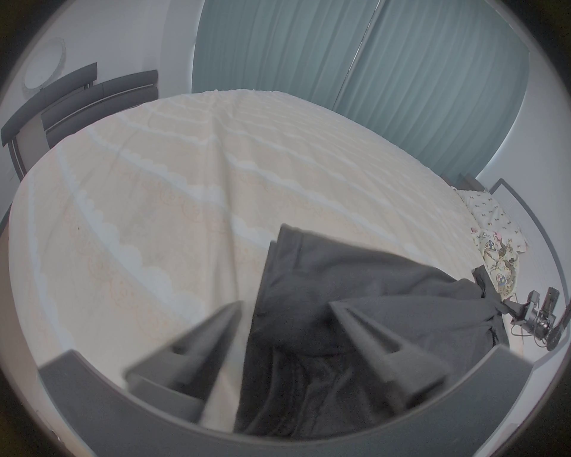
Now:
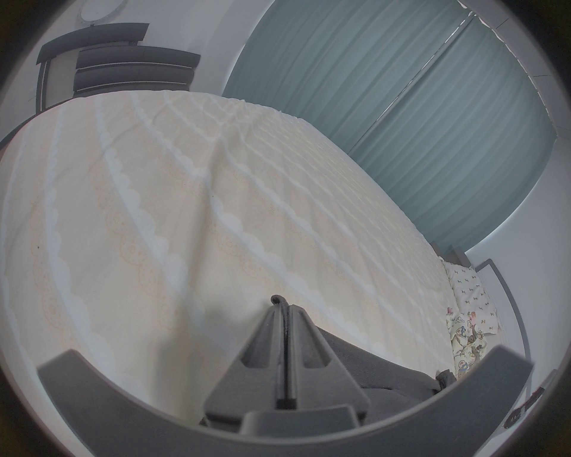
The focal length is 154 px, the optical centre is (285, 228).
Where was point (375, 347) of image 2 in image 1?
[407, 246]
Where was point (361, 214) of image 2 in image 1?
[359, 151]
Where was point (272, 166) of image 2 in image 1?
[264, 127]
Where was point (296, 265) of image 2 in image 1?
[311, 185]
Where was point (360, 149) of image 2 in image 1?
[343, 101]
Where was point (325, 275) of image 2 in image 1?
[339, 191]
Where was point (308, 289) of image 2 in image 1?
[327, 200]
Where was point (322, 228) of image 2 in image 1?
[325, 161]
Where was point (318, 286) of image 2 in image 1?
[336, 198]
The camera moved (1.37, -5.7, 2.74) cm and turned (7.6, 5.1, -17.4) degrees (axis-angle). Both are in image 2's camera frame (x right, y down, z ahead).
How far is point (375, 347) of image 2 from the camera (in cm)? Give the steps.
Same point in image 1: (407, 246)
Lens distortion: too large to triangulate
Depth by eye ≈ 14.4 cm
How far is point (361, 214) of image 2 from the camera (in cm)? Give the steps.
Same point in image 1: (359, 151)
Lens distortion: too large to triangulate
Depth by eye ≈ 36.9 cm
